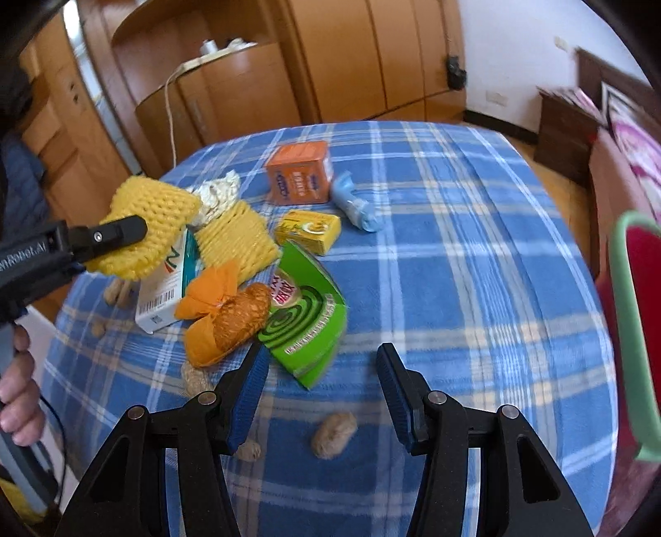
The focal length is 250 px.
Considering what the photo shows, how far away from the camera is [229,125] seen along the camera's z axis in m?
0.66

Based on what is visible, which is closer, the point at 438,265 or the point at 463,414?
the point at 463,414

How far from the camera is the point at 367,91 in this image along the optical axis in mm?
800

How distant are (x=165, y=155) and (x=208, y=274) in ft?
3.33

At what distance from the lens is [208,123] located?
2.076ft

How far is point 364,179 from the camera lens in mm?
229

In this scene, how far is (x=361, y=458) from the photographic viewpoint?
9.7 centimetres

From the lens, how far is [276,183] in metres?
0.20

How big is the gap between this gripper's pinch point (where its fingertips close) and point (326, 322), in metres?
0.02

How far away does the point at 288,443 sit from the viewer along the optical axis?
107mm

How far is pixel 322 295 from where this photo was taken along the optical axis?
5.58 inches

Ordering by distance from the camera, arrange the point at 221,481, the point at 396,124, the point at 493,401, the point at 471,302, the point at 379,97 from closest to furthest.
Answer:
the point at 221,481 < the point at 493,401 < the point at 471,302 < the point at 396,124 < the point at 379,97

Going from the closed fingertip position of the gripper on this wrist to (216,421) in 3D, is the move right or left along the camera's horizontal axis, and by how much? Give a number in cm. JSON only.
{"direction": "left", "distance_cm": 3.6}

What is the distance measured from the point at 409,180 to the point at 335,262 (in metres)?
0.12

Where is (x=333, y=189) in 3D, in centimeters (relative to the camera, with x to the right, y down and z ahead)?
(0.7, -7.6, 20.0)

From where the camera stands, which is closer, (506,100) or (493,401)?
(493,401)

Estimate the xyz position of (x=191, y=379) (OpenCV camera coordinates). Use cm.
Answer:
(-7.5, 5.5, 12.3)

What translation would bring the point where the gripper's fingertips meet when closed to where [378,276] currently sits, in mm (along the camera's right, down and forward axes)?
(32, -40, 28)

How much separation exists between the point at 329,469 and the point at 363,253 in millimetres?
133

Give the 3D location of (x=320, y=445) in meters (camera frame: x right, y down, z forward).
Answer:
(-0.002, 0.070, 0.094)

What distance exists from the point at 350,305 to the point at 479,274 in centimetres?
8.6

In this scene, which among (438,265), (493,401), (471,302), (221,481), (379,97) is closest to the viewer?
(221,481)

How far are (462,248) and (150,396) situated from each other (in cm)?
23.9

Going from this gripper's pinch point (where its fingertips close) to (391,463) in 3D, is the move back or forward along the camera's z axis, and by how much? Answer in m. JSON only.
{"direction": "back", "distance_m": 0.037}

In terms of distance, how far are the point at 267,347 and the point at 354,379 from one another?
0.158 ft

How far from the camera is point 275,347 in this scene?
128 mm

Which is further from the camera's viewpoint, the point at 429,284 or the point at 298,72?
the point at 298,72
